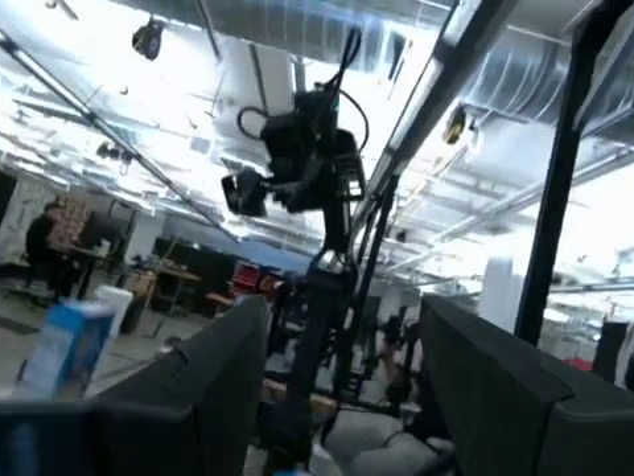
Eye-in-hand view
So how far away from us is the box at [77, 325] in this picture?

about 0.46 meters

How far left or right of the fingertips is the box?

left by 0.26 meters

